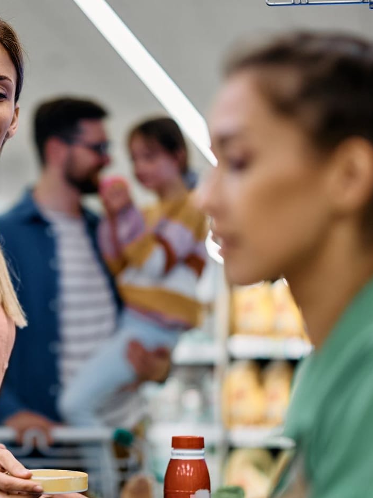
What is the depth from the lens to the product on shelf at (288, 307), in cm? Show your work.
Edges: (283, 279), (290, 338)
Real span across the view ~ 35.9 cm
Span in the image = sqrt((290 - 283)**2 + (338 - 279)**2) = 59 px
Focal length ~ 910 px
Depth = focal length * real span / span in the image = 910 * 35.9 / 59 = 553.7 cm
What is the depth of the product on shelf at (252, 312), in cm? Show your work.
Edges: (252, 285), (252, 335)
Real span across the view ~ 31.1 cm
Span in the image = 335 - 285 = 50 px
Depth = focal length * real span / span in the image = 910 * 31.1 / 50 = 566.0 cm
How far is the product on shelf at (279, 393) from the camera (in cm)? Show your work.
Edges: (280, 359), (272, 427)
Real span across the view ~ 41.1 cm
Span in the image = sqrt((280 - 272)**2 + (427 - 359)**2) = 68 px
Depth = focal length * real span / span in the image = 910 * 41.1 / 68 = 550.0 cm
